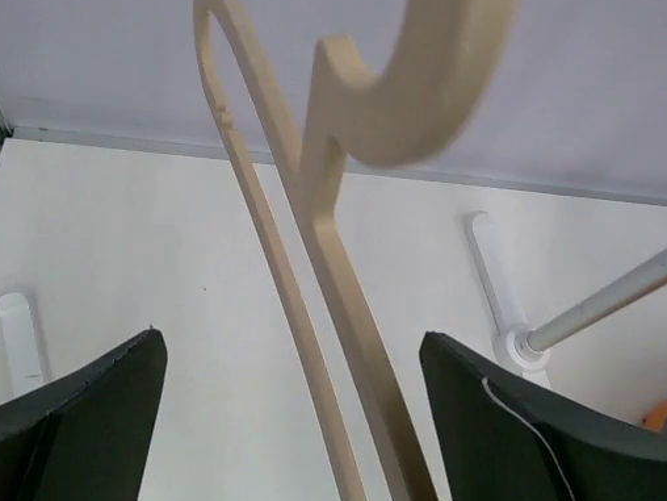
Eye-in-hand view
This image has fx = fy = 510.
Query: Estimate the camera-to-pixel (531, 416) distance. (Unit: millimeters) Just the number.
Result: 86
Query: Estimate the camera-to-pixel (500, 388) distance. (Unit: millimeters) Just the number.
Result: 100
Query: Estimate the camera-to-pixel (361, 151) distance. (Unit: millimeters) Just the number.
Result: 93
